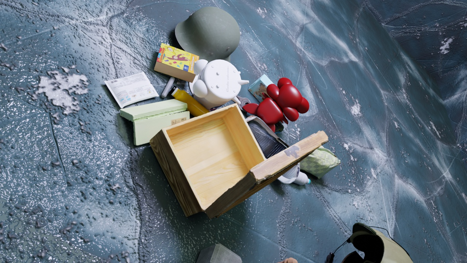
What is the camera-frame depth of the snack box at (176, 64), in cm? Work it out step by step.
Edge pixels: (155, 62), (195, 75)
Actual size across the view ≈ 13.3 cm
Size in the image = √((195 - 155)² + (75 - 62)²) = 42 px
Focal length ≈ 330 px
Distance from the camera = focal length × actual size / size in the image = 330 × 13.3 / 42 = 104.5 cm
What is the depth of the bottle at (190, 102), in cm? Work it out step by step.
Edge pixels: (171, 88), (203, 114)
Actual size across the view ≈ 12.5 cm
Size in the image = √((203 - 171)² + (114 - 88)²) = 41 px
Distance from the camera = focal length × actual size / size in the image = 330 × 12.5 / 41 = 100.6 cm
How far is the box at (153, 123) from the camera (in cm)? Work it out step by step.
Edge pixels: (121, 116), (187, 104)
Actual size across the view ≈ 18.7 cm
Size in the image = √((187 - 121)² + (116 - 104)²) = 67 px
Distance from the camera = focal length × actual size / size in the image = 330 × 18.7 / 67 = 92.1 cm
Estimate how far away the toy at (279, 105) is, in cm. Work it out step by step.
Edge pixels: (248, 113), (289, 79)
Actual size across the view ≈ 19.0 cm
Size in the image = √((289 - 248)² + (113 - 79)²) = 53 px
Distance from the camera = focal length × actual size / size in the image = 330 × 19.0 / 53 = 118.3 cm
